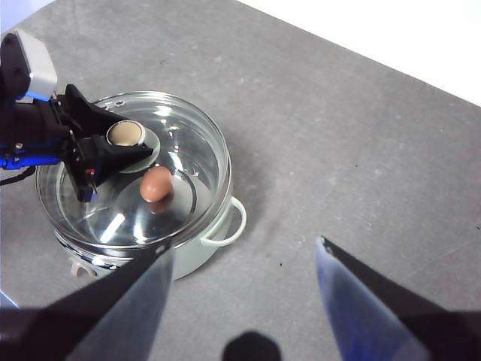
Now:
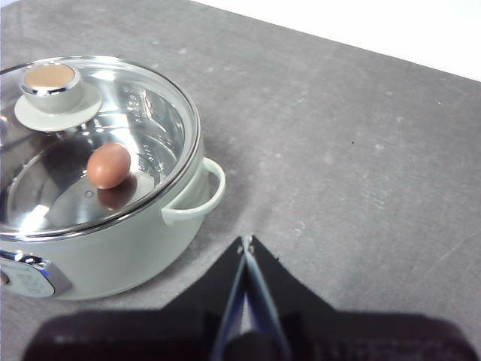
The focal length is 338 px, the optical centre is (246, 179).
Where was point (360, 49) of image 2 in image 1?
[381, 64]
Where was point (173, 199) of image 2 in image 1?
[208, 231]
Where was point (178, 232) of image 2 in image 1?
[210, 247]
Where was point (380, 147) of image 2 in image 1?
[379, 172]
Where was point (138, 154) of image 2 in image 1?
[181, 173]
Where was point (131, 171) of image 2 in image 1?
[174, 186]
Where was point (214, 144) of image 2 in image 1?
[240, 158]
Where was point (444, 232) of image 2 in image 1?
[415, 254]
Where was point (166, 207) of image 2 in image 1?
[203, 237]
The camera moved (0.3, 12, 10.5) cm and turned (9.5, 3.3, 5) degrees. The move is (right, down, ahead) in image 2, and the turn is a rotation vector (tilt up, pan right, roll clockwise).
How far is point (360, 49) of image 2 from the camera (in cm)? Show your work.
Match in image 1: (381, 64)
Lens distortion: small
With the camera's turn undone = (381, 64) rotated by (-9.5, -3.3, -5) degrees = (346, 116)
Disparity in y = 116 - 49 = 67 px
Pixels from centre = 116 - 179 = -63 px
Depth = (focal length * move down - pixels from centre * move ahead) / disparity = (338 * 12 - (-63) * 10.5) / 67 = (4056 - (-661.5)) / 67 = 4717.5 / 67 = 70.4 cm
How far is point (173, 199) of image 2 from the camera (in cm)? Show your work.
Match in image 1: (208, 231)
Lens distortion: small
With the camera's turn undone = (208, 231) rotated by (-9.5, -3.3, -5) degrees = (194, 295)
Disparity in y = 295 - 199 = 96 px
Pixels from centre = 295 - 179 = 116 px
Depth = (focal length * move down - pixels from centre * move ahead) / disparity = (338 * 12 - 116 * 10.5) / 96 = (4056 - 1218) / 96 = 2838 / 96 = 29.6 cm
